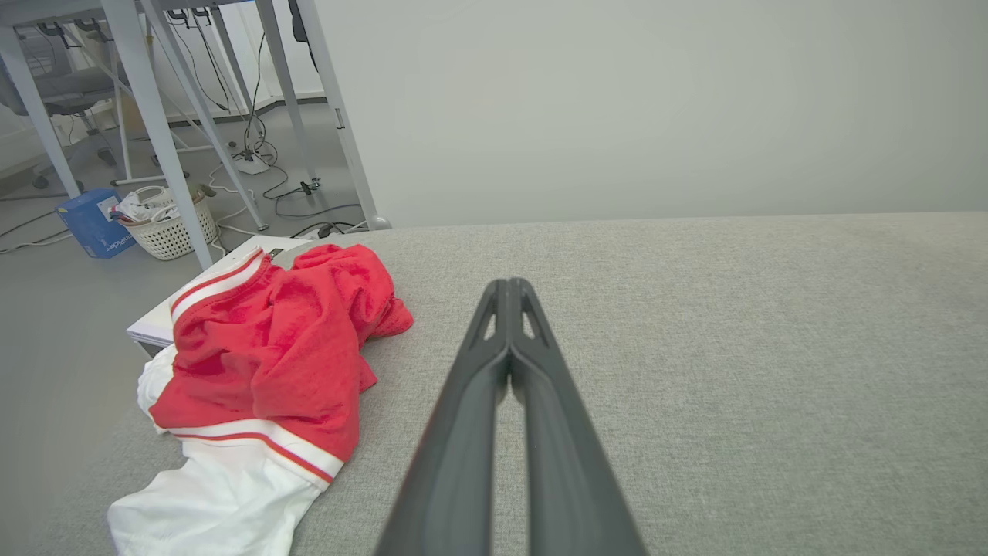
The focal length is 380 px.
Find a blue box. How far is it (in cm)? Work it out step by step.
Location: (104, 238)
Edges: (82, 194), (113, 255)
Apparent size = sqrt((113 - 82)**2 + (255 - 194)**2) = 68 px
Physical size ~ 20.8 cm
Distance = focal length * physical size / apparent size = 380 * 20.8 / 68 = 116.2 cm
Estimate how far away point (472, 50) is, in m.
0.546
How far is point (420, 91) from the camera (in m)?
0.591
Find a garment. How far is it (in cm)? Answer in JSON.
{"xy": [255, 404], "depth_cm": 21.3}
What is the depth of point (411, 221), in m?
0.745
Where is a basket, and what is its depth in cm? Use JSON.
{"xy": [163, 236], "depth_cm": 111.1}
